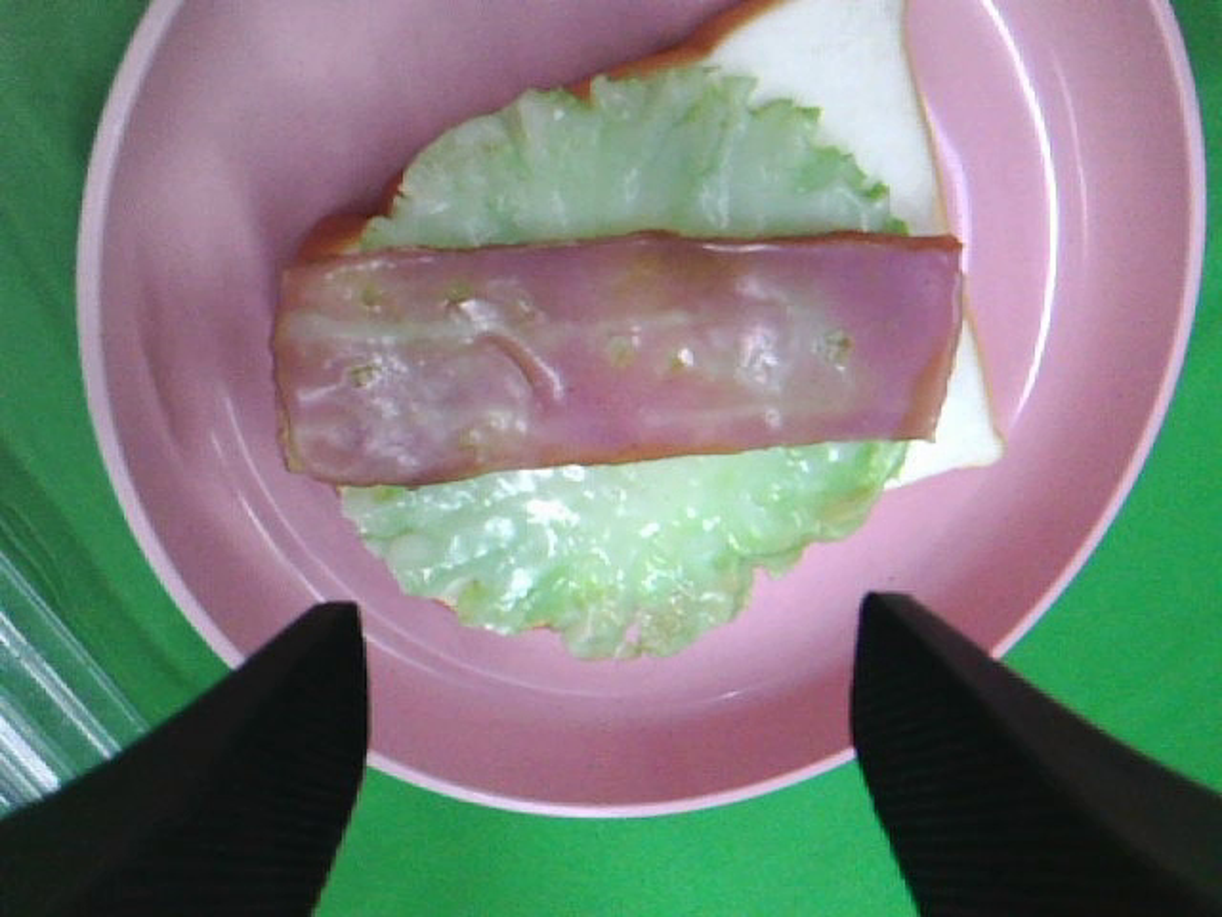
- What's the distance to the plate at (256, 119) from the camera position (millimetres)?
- 161mm
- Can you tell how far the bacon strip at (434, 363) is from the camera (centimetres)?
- 16.3cm
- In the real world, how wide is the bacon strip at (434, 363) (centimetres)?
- 4.1cm
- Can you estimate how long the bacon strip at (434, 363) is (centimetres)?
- 12.6cm
